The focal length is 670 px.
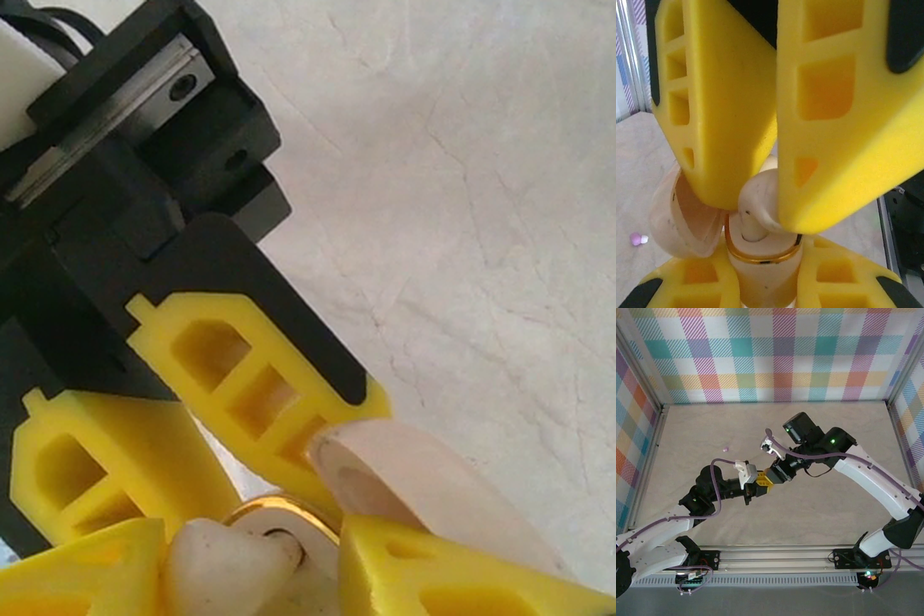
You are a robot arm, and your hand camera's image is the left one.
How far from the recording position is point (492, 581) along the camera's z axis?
0.07 m

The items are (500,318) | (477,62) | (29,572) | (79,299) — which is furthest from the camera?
(477,62)

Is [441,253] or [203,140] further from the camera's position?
[441,253]

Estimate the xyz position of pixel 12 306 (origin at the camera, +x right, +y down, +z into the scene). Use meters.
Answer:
(-0.051, 0.000, 0.110)

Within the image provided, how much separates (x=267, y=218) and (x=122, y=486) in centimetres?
7.6

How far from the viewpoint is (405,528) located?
0.09 m

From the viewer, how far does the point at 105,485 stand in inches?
4.08

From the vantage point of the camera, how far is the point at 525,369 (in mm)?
355

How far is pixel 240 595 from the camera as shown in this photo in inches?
3.36

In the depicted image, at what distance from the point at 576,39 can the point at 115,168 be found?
0.36 m

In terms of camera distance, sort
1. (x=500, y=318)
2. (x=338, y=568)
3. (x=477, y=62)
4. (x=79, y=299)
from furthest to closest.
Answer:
(x=477, y=62) → (x=500, y=318) → (x=79, y=299) → (x=338, y=568)

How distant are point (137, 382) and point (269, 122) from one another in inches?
2.34

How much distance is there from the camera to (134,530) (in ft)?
0.27

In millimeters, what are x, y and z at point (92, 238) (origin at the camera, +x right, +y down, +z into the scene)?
(-34, -11, 102)

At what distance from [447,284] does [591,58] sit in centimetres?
14.8

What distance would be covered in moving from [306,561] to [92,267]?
0.06 meters

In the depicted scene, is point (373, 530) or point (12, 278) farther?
point (12, 278)

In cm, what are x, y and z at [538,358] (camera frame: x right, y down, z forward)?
(11.8, 2.6, 35.4)

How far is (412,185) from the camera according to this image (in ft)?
1.28

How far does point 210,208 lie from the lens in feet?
0.47

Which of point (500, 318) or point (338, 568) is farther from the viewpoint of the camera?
point (500, 318)

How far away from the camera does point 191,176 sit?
5.04 inches
